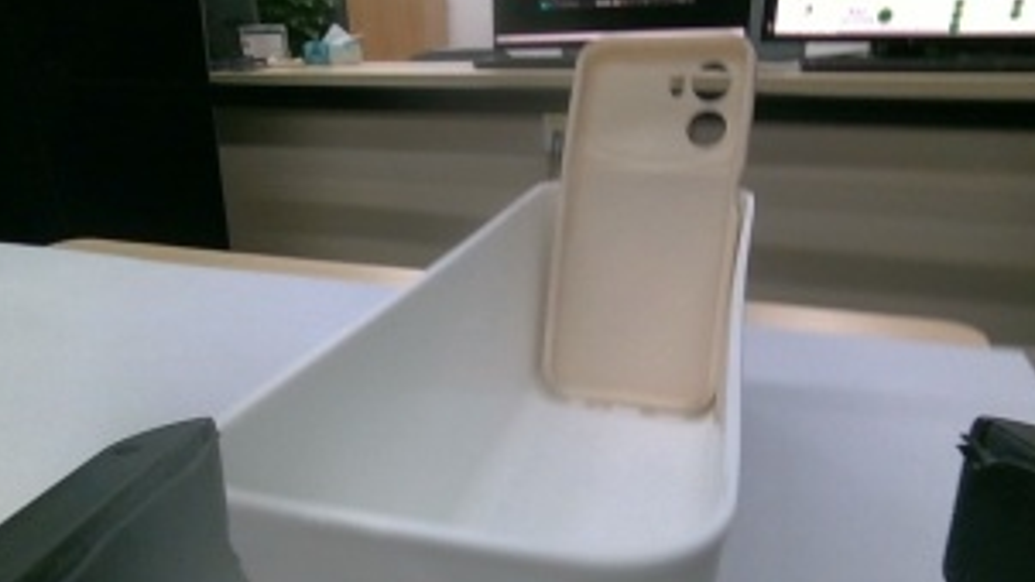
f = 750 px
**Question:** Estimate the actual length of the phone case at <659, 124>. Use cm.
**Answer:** close to 16.8 centimeters

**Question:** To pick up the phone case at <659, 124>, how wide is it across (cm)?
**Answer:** Close to 8.2 centimeters.

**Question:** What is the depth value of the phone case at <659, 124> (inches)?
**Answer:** I'd estimate 13.4 inches.

